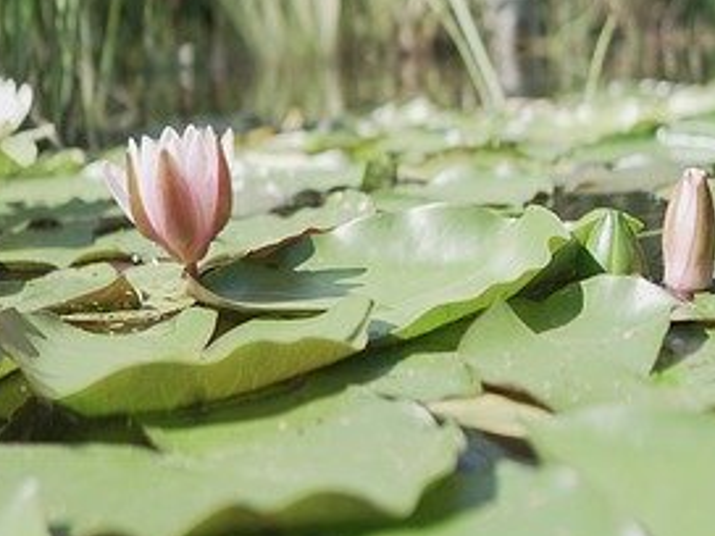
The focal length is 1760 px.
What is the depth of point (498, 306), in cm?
79.5
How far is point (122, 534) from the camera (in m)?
0.58
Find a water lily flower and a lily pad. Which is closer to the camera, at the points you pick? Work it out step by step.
Water lily flower: pixel (177, 190), depth ~ 84.3 cm
Lily pad: pixel (227, 471), depth ~ 63.5 cm
Compare the depths: 63.5 < 84.3
Answer: lily pad
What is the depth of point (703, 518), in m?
0.58
